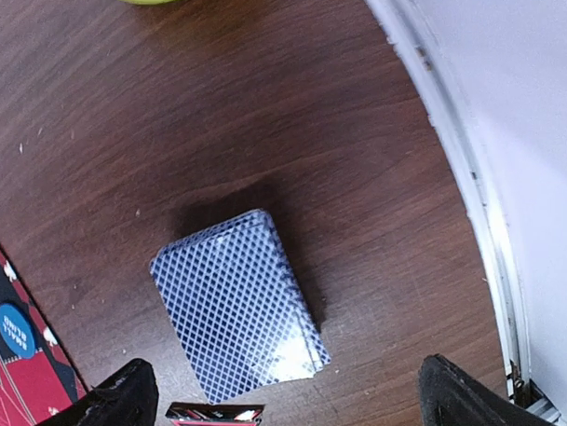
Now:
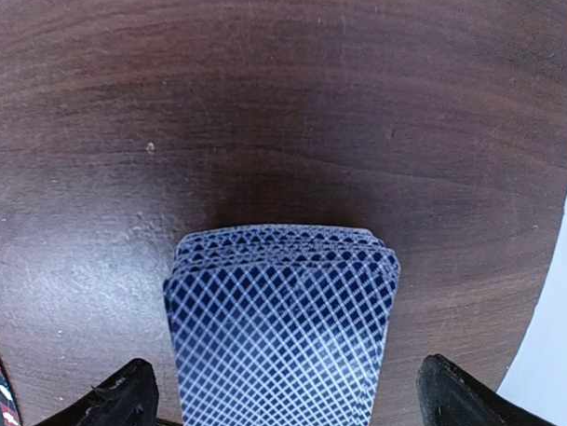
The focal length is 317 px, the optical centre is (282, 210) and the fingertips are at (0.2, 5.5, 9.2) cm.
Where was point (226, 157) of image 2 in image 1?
[174, 203]
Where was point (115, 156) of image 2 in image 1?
[123, 225]
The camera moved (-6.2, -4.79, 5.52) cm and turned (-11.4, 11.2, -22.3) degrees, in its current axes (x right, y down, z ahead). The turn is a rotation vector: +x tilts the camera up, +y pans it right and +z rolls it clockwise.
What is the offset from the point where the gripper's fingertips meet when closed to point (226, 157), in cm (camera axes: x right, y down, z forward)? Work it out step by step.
In image 1: (174, 203)
Lens distortion: too large to triangulate
Depth by eye ≈ 9.4 cm
Right of the camera = (x - centre x) * depth / focal length = (226 - 282) * 9.4 / 317 = -1.7 cm
Down from the camera = (y - centre y) * depth / focal length = (157 - 210) * 9.4 / 317 = -1.6 cm
Offset = (right, down, depth) - fingertips = (-1.7, -1.6, 9.4) - (0.2, 5.5, 9.2) = (-1.9, -7.1, 0.2) cm
Is that point where the fingertips would close? no
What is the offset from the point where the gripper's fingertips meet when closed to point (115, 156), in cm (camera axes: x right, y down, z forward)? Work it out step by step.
In image 1: (123, 225)
Lens distortion: large, but it has little effect on this depth
Without the rotation = (123, 225) rotated by (11.4, -11.2, 22.3) degrees = (51, 75)
Shift in y = 75 - 156 = -81 px
Pixels from centre = 75 - 210 = -135 px
Depth = (focal length * move down - pixels from centre * move ahead) / shift = (317 * (-4.79) - (-135) * 5.52) / (-81) = (-1518.43 - (-745.2)) / (-81) = -773.23 / (-81) = 9.5 cm
Right of the camera ≈ -5.6 cm
Down from the camera ≈ -1.8 cm
Offset = (right, down, depth) - fingertips = (-5.6, -1.8, 9.5) - (0.2, 5.5, 9.2) = (-5.8, -7.3, 0.3) cm
Is that point where the fingertips would close? no
